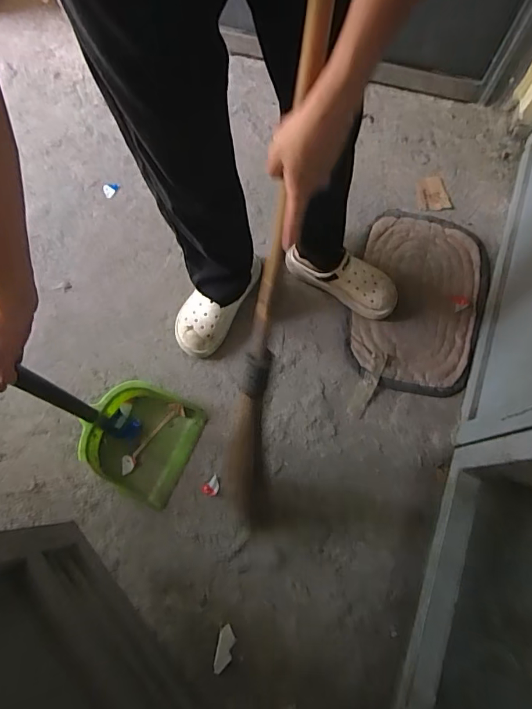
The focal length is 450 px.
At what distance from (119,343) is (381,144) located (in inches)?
35.32

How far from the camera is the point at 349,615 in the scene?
0.909 metres

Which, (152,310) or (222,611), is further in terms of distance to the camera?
(152,310)

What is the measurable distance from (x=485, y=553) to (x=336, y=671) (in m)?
0.397

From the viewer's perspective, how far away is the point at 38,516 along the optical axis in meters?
0.947

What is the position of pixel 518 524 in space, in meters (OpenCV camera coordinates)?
(0.543, 0.366, 0.970)

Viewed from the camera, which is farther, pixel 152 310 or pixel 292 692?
pixel 152 310

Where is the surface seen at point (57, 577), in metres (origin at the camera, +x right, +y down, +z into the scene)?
(-0.301, 0.322, 0.650)

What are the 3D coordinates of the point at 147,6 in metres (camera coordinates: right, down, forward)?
(-0.130, -0.380, 0.491)

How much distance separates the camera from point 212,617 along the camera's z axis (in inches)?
35.66

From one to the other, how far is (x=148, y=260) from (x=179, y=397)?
1.234 feet

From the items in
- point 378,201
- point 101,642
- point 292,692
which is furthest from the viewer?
point 378,201

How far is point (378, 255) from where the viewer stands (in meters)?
1.152

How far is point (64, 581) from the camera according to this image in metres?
0.661

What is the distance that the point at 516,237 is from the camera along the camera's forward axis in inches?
43.85

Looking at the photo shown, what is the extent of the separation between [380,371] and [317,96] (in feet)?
2.384

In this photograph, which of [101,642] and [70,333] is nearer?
[101,642]

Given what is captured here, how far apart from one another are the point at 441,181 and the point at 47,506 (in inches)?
49.71

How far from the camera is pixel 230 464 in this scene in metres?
0.981

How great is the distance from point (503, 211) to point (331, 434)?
0.770 m

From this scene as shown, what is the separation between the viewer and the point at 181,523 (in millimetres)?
969

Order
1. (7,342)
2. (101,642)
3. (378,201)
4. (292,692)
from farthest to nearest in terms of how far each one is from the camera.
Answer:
1. (378,201)
2. (292,692)
3. (101,642)
4. (7,342)

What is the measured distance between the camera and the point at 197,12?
1.723 ft
